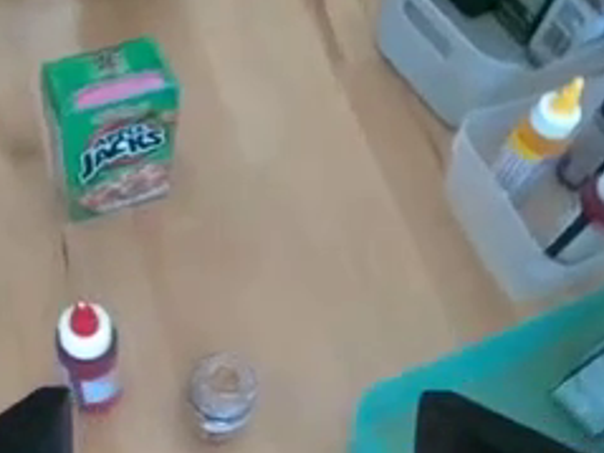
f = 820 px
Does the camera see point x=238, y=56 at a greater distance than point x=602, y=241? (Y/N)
Y
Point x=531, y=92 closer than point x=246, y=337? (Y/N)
N
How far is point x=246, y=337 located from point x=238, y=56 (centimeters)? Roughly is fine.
around 24 cm
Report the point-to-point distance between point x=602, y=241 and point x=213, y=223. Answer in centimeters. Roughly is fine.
around 25 cm
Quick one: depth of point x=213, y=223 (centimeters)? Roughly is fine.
around 58 cm
